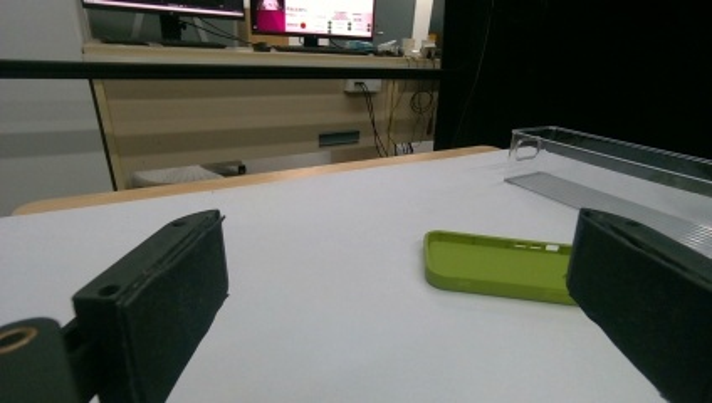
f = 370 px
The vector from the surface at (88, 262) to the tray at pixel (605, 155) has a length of 533 mm.
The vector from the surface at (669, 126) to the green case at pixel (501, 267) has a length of 965 mm.
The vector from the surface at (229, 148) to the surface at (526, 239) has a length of 1335 mm.
